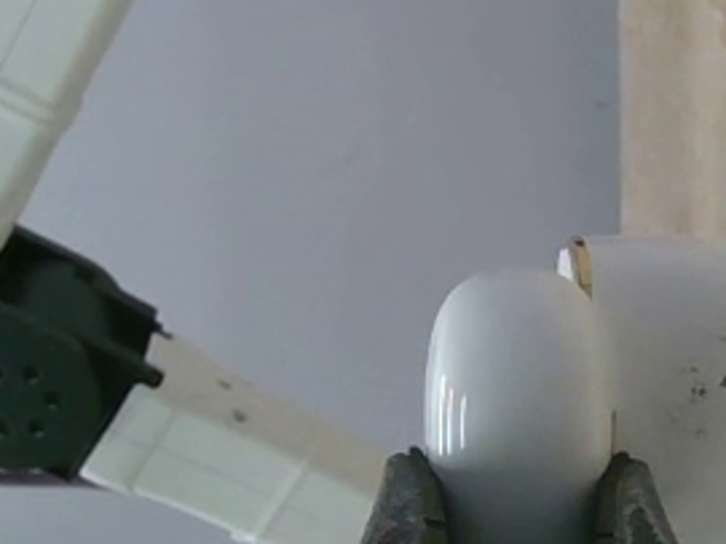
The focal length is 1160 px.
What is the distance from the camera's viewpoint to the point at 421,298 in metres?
0.867

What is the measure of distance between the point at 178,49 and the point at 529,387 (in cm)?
73.2

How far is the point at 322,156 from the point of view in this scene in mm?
846

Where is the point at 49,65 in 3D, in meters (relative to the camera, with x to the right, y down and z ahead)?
(-0.110, -0.074, 0.449)

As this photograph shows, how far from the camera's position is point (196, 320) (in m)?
0.864

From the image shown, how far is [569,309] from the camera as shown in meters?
0.132

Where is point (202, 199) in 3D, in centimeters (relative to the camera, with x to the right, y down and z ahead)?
(-10.8, -5.0, 84.7)

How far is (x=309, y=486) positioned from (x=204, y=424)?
2.18 inches

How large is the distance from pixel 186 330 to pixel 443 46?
27.4 cm

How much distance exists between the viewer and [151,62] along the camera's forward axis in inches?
32.65

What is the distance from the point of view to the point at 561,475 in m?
0.125

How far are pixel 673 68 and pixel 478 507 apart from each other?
590 mm

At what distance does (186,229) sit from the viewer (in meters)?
0.851

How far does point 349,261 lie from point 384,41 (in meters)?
0.159

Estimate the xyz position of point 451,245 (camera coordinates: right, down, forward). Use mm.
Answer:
(68, -19, 861)

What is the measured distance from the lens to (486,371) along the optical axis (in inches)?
5.08

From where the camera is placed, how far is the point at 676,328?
0.146 metres
